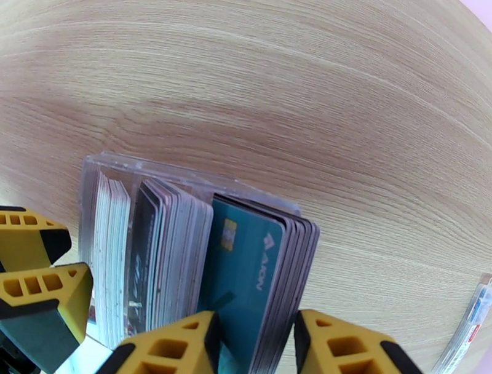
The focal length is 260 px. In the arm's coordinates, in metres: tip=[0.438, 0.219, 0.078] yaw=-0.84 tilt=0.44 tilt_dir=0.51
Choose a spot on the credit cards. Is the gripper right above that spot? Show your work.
Credit cards: pixel (246, 270)
Where the gripper would land: (260, 321)
Gap right in the image ≈ -0.004 m
Gap up in the image ≈ 0.024 m
Image right, in the arm's axes = (cos(yaw), sin(yaw)) = (cos(-0.84), sin(-0.84)) = (0.667, -0.745)
Image up, in the arm's axes = (-sin(yaw), cos(yaw)) = (0.745, 0.667)
Move = gap right · image right + gap up · image up = -0.004 · (0.667, -0.745) + 0.024 · (0.745, 0.667) = (0.015, 0.019) m
New position = tip + move = (0.438, 0.219) + (0.015, 0.019) = (0.453, 0.238) m
Distance to move = √(0.015² + 0.019²) = 0.024 m
Lined up (within 0.02 m)? 0.024 ≥ 0.02, so no
